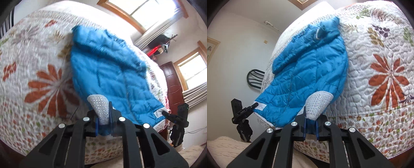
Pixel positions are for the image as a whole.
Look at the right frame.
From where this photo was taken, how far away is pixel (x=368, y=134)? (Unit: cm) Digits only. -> 12.1
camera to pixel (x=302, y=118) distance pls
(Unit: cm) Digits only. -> 8.9
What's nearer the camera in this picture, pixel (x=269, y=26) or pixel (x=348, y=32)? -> pixel (x=348, y=32)
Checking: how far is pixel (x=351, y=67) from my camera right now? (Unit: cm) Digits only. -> 19.0
